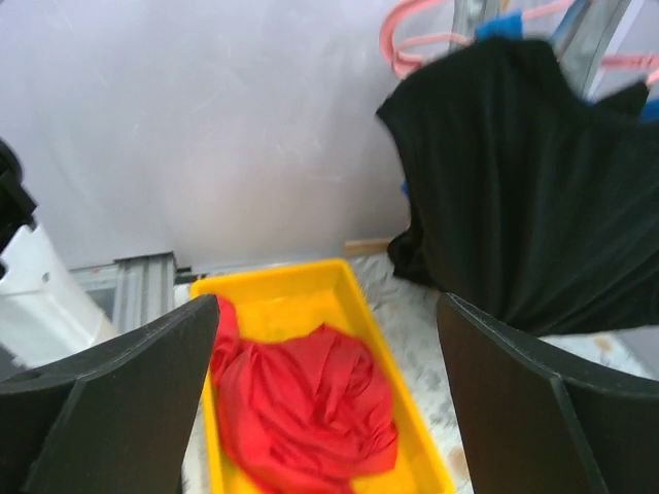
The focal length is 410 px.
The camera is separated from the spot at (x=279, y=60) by 53.6 cm.
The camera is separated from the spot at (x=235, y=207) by 67.8 cm.
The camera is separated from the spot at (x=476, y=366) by 10.9 cm.
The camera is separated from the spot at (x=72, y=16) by 44.4 cm.
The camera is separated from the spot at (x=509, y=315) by 38.9 cm.
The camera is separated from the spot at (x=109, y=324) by 37.1 cm.
